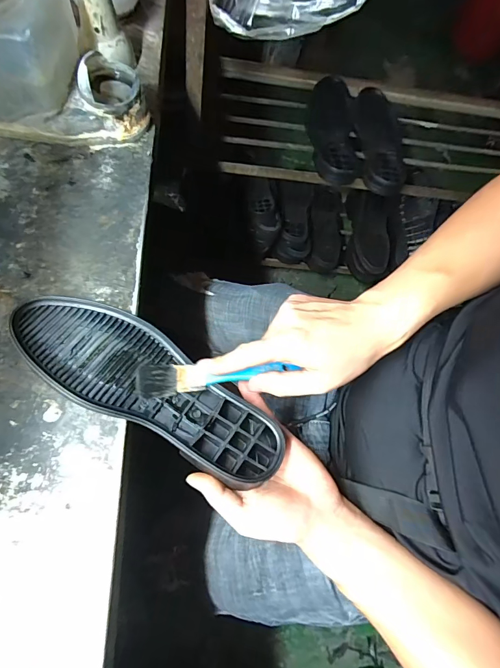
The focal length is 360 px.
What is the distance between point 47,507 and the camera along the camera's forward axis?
30.1 centimetres

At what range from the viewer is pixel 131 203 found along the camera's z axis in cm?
40.8

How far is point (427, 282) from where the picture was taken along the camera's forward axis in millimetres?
350

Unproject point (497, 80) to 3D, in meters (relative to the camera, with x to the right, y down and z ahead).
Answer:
(0.926, -0.956, 1.447)

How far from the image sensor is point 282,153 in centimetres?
78.7

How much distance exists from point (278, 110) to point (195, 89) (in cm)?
31.2

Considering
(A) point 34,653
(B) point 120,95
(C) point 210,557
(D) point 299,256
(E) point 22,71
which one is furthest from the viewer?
(D) point 299,256

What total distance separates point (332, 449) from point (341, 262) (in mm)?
870

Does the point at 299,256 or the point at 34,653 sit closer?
the point at 34,653

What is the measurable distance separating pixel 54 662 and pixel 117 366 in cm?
23.8

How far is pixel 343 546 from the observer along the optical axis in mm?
329

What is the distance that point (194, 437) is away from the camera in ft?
1.115

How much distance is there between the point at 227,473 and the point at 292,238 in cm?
80.1

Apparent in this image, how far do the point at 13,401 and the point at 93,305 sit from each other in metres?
0.116

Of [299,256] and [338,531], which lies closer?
[338,531]

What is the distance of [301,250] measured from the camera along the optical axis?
1022 mm

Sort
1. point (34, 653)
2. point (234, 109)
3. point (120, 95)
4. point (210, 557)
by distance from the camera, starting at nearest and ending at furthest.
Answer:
1. point (34, 653)
2. point (120, 95)
3. point (210, 557)
4. point (234, 109)

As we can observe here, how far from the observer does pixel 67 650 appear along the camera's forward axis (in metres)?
0.278

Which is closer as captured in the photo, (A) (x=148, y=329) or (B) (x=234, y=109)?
(A) (x=148, y=329)

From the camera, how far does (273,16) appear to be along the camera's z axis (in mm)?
414

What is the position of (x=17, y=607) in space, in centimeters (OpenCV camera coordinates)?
(-18.8, 22.1, 27.9)

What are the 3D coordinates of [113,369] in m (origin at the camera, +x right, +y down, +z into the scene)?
(-0.133, 0.035, 0.341)

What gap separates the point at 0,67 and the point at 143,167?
0.525 feet
